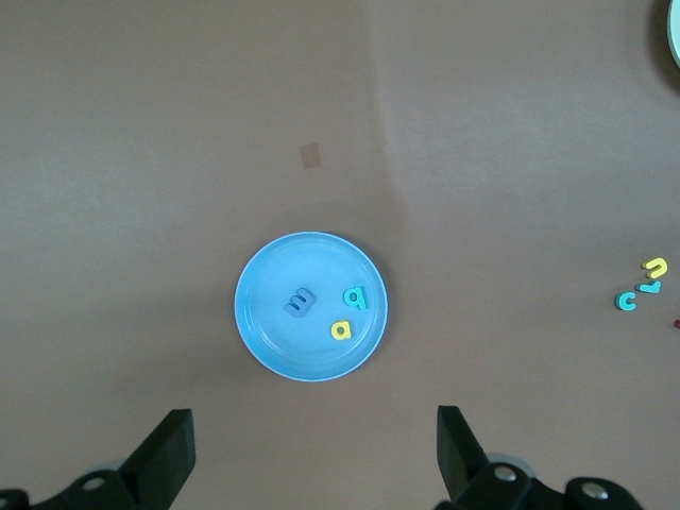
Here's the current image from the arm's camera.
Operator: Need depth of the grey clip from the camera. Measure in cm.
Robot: I can't spot any grey clip.
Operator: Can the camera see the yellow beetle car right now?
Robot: no
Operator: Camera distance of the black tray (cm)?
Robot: No black tray in view, so I can't say.
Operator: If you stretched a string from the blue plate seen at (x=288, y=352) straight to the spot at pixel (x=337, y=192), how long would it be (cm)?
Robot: Just about 22.3 cm.
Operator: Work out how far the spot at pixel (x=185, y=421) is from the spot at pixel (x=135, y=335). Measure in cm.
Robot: Approximately 48.7 cm.
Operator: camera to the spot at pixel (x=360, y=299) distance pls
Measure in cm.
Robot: Its depth is about 54.1 cm.
